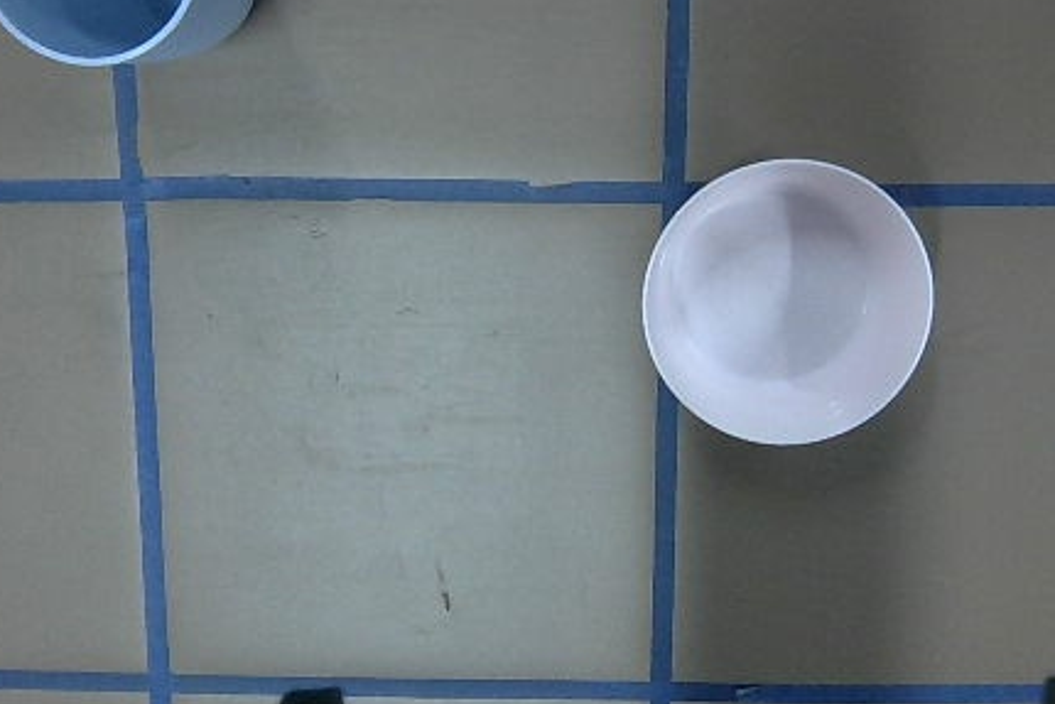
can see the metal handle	No.
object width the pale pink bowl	11.9 centimeters.
